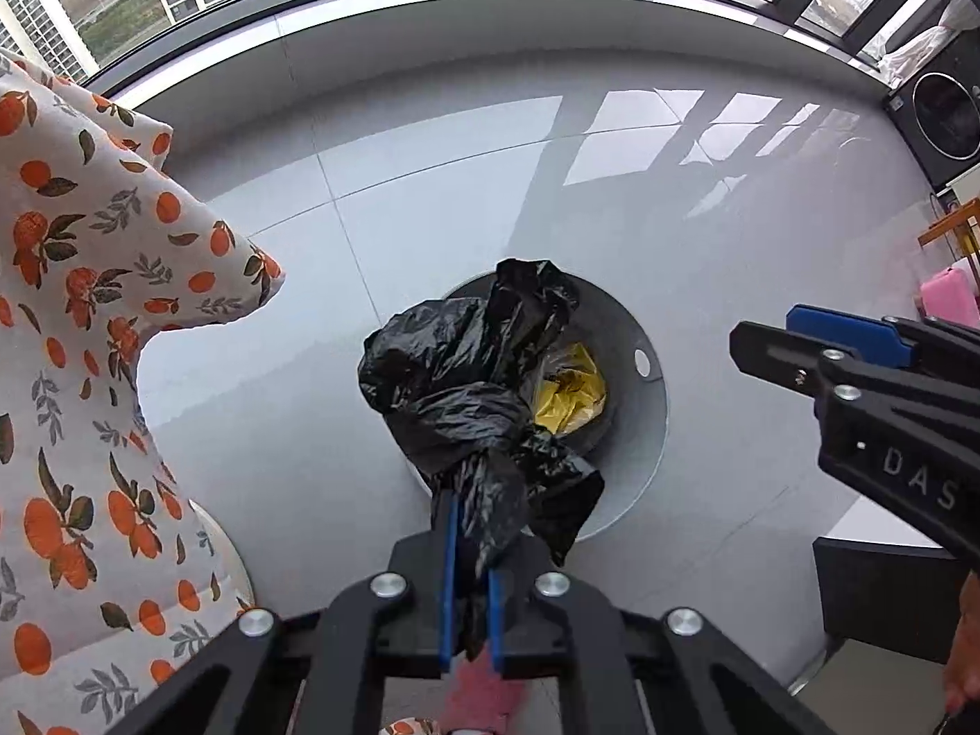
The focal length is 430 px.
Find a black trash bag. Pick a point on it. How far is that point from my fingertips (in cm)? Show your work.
Where the fingertips would meet: pixel (468, 509), depth ≈ 13.1 cm
Black trash bag: pixel (445, 371), depth ≈ 13.0 cm
Forward = object depth - fingertip depth = 13.0 - 13.1 = -0.1 cm
Right of the fingertips ≈ -0.7 cm
Down from the fingertips ≈ -4.3 cm
Distance = sqrt(forward^2 + right^2 + down^2) = sqrt((-0.1)^2 + (-0.7)^2 + (-4.3)^2) = 4.4 cm
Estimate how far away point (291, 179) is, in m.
0.62
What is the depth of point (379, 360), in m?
0.13
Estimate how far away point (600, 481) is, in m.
0.13
